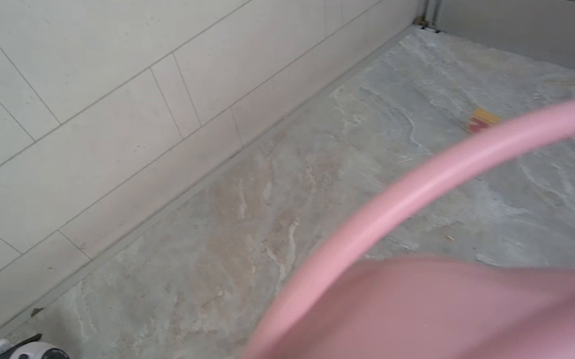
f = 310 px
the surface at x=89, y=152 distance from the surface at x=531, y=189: 57.3cm
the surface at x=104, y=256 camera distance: 46.7cm
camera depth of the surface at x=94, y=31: 34.6cm
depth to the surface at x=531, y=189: 45.9cm
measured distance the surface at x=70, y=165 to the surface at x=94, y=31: 16.8cm
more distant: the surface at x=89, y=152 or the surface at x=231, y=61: The surface at x=231, y=61
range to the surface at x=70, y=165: 38.9cm
